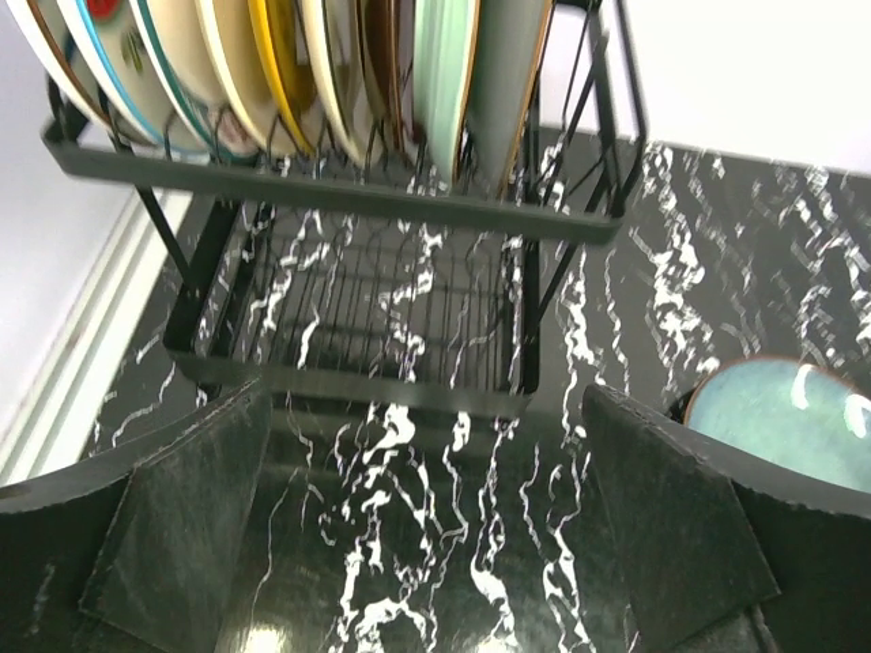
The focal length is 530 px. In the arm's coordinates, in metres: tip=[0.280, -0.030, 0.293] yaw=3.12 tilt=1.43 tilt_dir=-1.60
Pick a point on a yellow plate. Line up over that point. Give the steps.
Yellow plate: pixel (282, 53)
Where the gripper would land: (389, 562)
Offset right in the image ≈ -0.066 m
Offset up in the image ≈ 0.152 m
Image right, in the arm's axes = (cos(yaw), sin(yaw)) = (cos(3.12), sin(3.12)) = (-1.000, 0.022)
Image up, in the arm's axes = (-sin(yaw), cos(yaw)) = (-0.022, -1.000)
Move = offset right × image right + offset up × image up = -0.066 × (-1.000, 0.022) + 0.152 × (-0.022, -1.000) = (0.063, -0.153) m
Target = tip + move = (0.280, -0.030) + (0.063, -0.153) = (0.343, -0.183) m
Length of the move = √(0.063² + (-0.153)²) = 0.165 m
Lined up already (within 0.02 m)? 0.165 ≥ 0.02, so no
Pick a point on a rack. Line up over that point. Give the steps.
Rack: pixel (340, 279)
Where the gripper would land: (389, 562)
Offset right in the image ≈ -0.061 m
Offset up in the image ≈ 0.249 m
Image right, in the arm's axes = (cos(yaw), sin(yaw)) = (cos(3.12), sin(3.12)) = (-1.000, 0.022)
Image up, in the arm's axes = (-sin(yaw), cos(yaw)) = (-0.022, -1.000)
Move = offset right × image right + offset up × image up = -0.061 × (-1.000, 0.022) + 0.249 × (-0.022, -1.000) = (0.056, -0.250) m
Target = tip + move = (0.280, -0.030) + (0.056, -0.250) = (0.336, -0.280) m
Length of the move = √(0.056² + (-0.250)²) = 0.256 m
Lined up already (within 0.02 m)? 0.256 ≥ 0.02, so no
